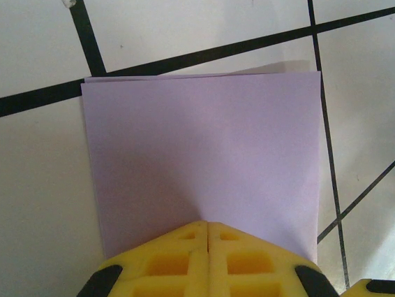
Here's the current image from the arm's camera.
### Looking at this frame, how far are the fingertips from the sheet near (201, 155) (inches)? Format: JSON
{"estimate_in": 1.1}

